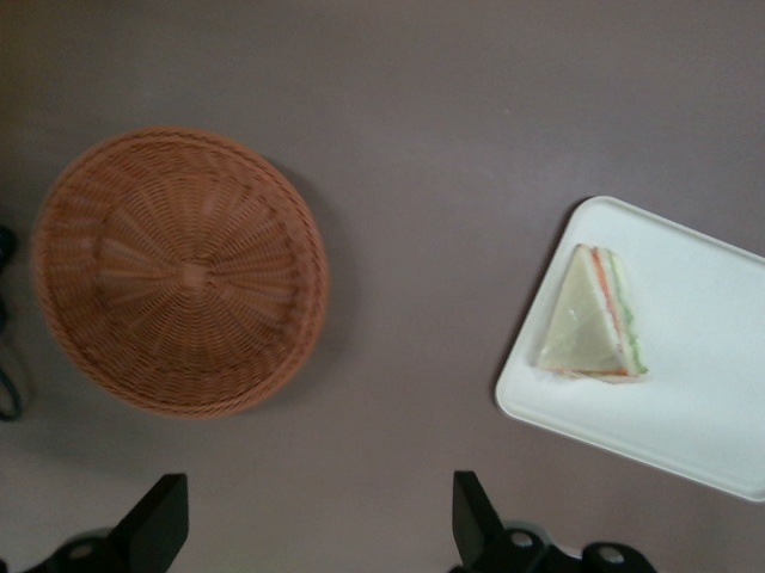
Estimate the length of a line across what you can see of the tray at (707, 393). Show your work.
Real span ≈ 27.0 cm
Edges: (625, 456), (703, 234)
Span in pixels = √((703 - 625)² + (456 - 234)²) = 235 px
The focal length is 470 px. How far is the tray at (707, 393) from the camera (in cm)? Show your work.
Depth = focal length · real span / span in pixels = 470 · 27.0 / 235 = 54.0 cm
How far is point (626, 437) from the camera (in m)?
0.545
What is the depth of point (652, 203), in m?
0.500
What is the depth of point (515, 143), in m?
0.490
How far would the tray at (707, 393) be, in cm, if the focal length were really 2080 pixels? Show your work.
Depth = focal length · real span / span in pixels = 2080 · 27.0 / 235 = 239.0 cm
